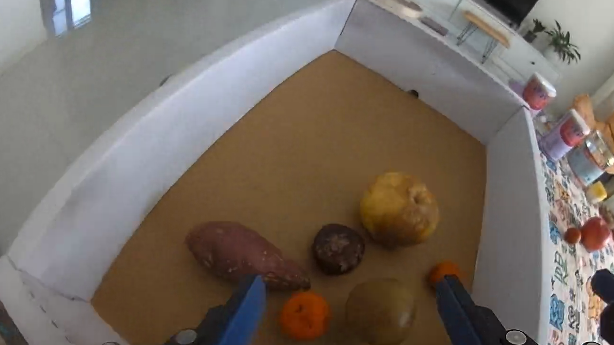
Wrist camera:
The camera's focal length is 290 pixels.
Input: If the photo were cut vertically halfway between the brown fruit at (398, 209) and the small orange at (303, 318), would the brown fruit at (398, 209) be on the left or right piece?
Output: right
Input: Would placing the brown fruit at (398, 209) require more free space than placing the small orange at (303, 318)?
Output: yes
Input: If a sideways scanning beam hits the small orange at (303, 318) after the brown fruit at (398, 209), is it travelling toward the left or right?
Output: left
